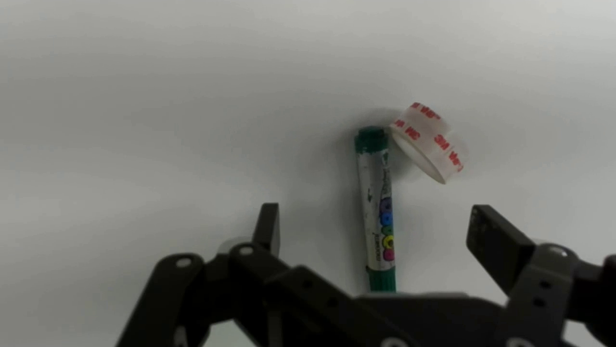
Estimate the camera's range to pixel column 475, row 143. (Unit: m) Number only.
0.220
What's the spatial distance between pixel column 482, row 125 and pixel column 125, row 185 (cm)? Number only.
21.5
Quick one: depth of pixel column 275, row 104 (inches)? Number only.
7.8
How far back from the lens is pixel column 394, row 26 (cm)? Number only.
19.6
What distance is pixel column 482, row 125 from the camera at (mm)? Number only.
218
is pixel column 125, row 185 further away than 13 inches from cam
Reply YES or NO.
NO.
